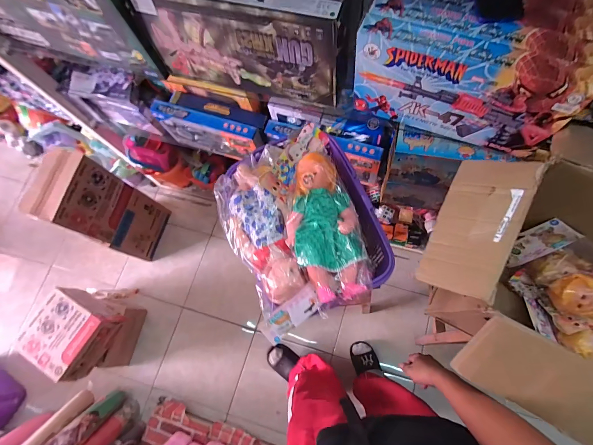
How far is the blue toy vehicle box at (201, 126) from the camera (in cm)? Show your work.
Endpoints: (150, 106), (264, 139)
Real size ≈ 39.1 cm
Size in pixels = √((264 - 150)² + (139 - 106)²) = 119 px
Focal length ≈ 300 px
Depth = focal length × real size / size in pixels = 300 × 39.1 / 119 = 98.6 cm
